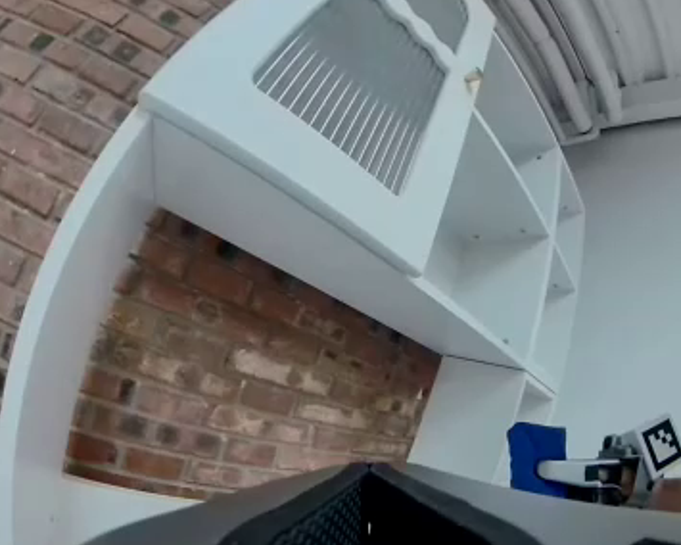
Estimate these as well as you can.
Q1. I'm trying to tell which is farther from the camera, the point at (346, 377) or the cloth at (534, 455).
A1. The point at (346, 377)

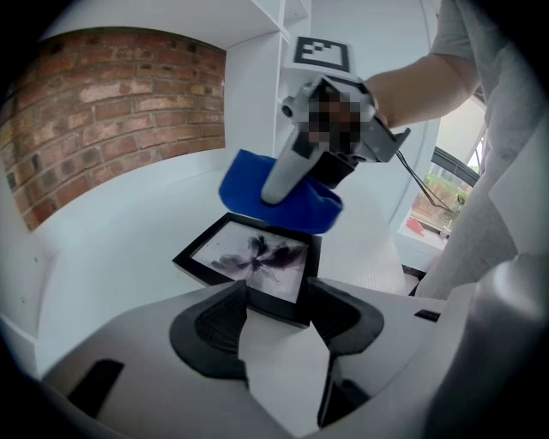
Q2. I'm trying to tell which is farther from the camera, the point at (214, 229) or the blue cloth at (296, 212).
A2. The point at (214, 229)

